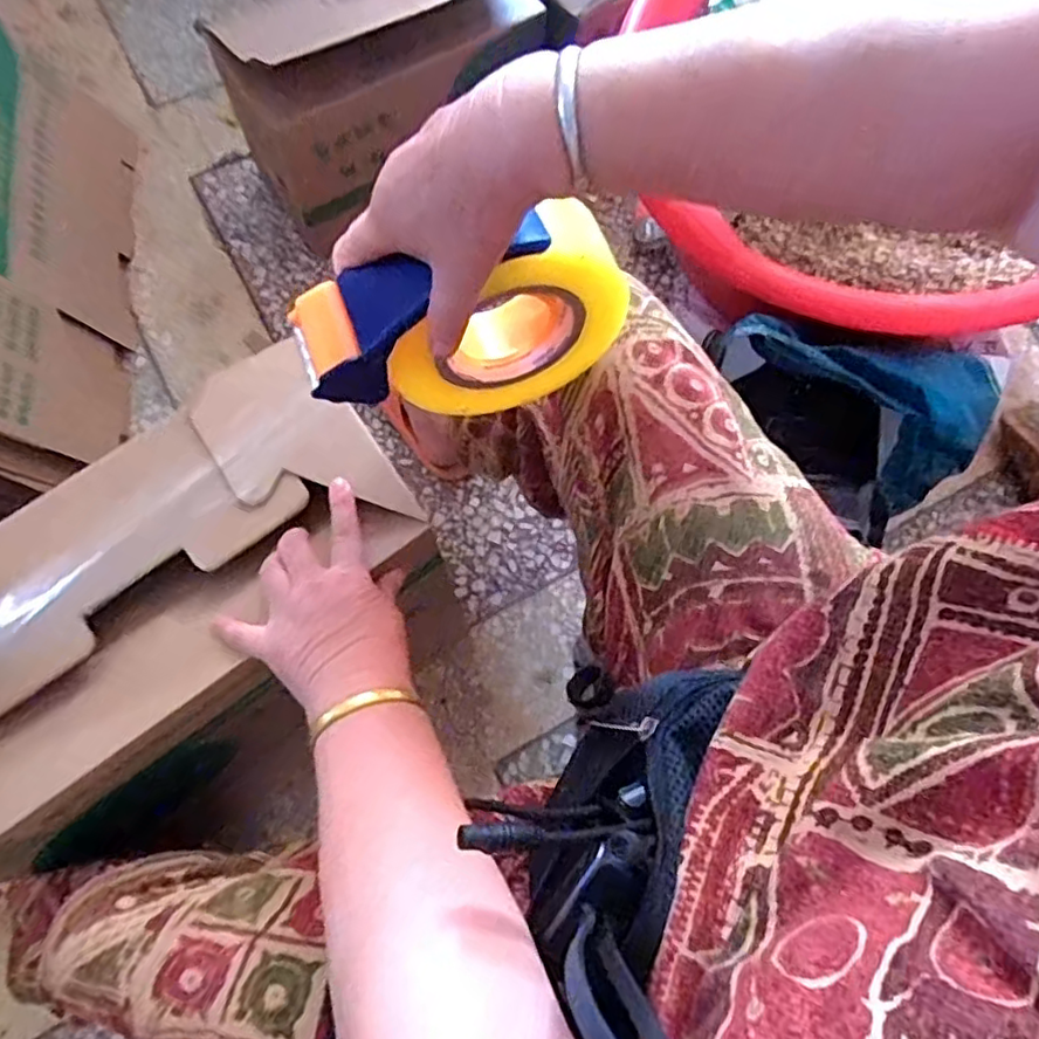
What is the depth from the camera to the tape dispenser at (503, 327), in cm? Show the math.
Edges: (312, 386), (625, 275)
Actual size across the line of sight ~ 19.4 cm
Apparent size = sqrt((625 - 312)**2 + (386 - 275)**2) = 332 px
Focal length ~ 720 px
Depth = focal length * actual size / apparent size = 720 * 19.4 / 332 = 42.1 cm
